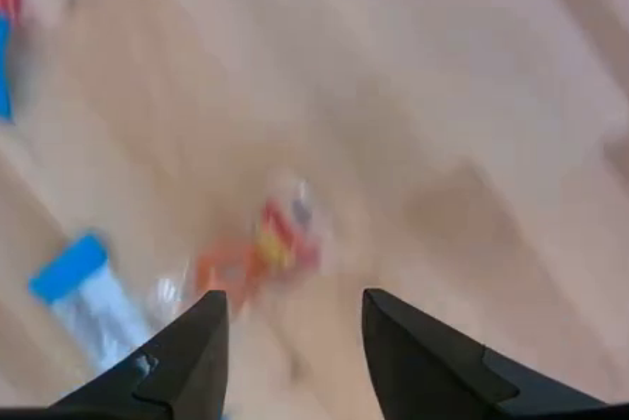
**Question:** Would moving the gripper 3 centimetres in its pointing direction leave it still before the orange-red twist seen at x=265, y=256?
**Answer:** yes

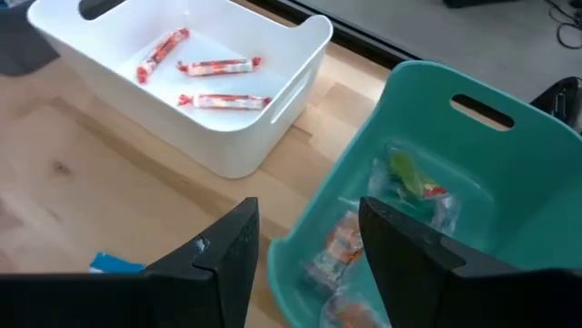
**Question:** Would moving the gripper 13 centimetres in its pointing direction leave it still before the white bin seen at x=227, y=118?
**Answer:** yes

